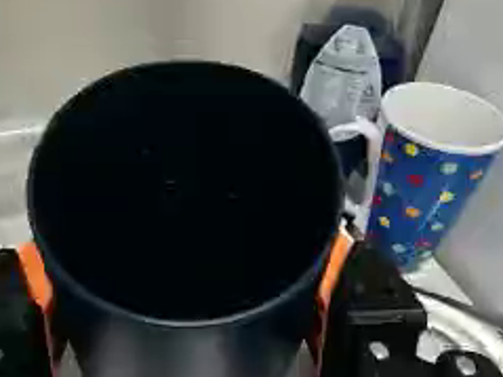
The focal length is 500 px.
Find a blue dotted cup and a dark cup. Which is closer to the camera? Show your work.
Blue dotted cup: pixel (436, 137), depth ≈ 35.4 cm
Dark cup: pixel (184, 186), depth ≈ 16.2 cm
Compare the depths: 16.2 < 35.4
Answer: dark cup
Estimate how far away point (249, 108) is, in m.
0.143
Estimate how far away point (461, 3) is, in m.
0.392
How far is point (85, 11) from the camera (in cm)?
39.4
